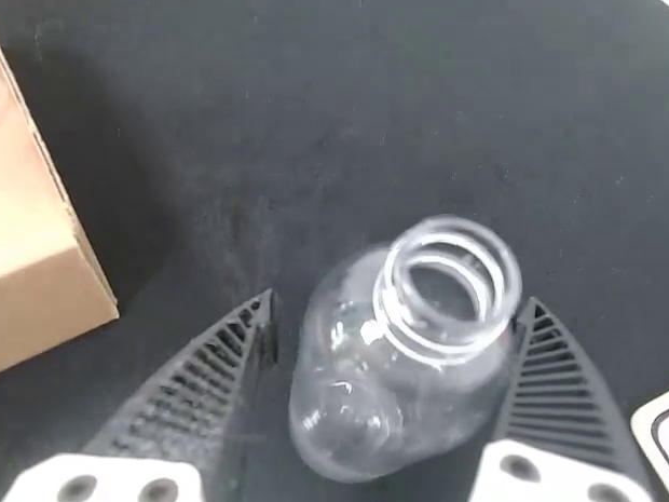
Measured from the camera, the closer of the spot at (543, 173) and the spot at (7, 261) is the spot at (7, 261).
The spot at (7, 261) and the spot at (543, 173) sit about 8 inches from each other.
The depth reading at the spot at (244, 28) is 10 inches.
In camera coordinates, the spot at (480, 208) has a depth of 8 inches.
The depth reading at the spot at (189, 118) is 9 inches.
